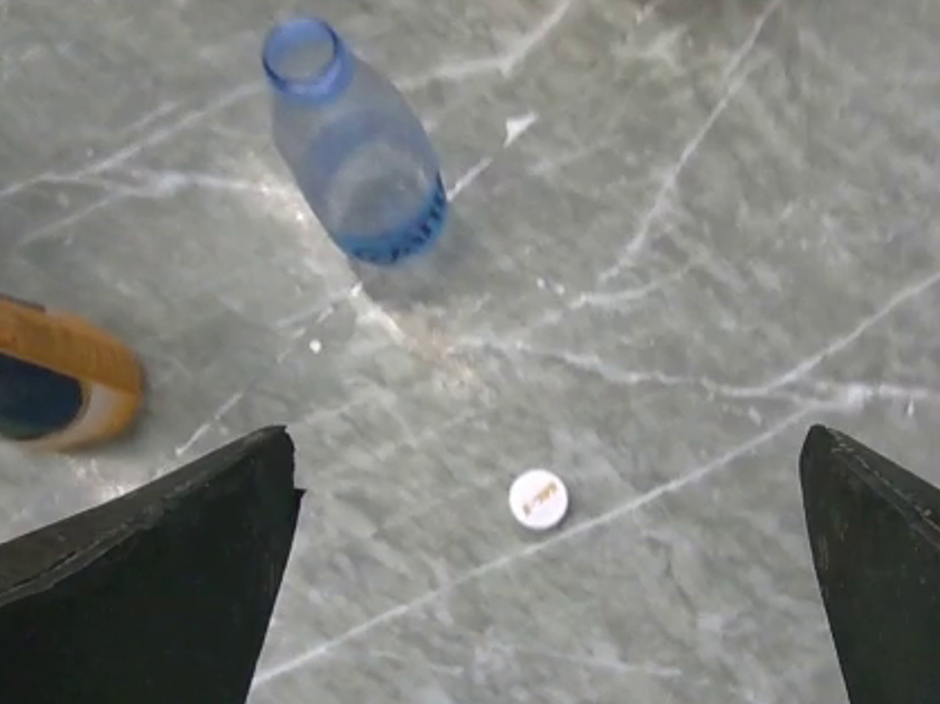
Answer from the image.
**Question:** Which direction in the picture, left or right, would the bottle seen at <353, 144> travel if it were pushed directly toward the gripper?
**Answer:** right

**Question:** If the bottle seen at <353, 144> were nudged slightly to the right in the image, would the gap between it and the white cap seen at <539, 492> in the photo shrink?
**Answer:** yes

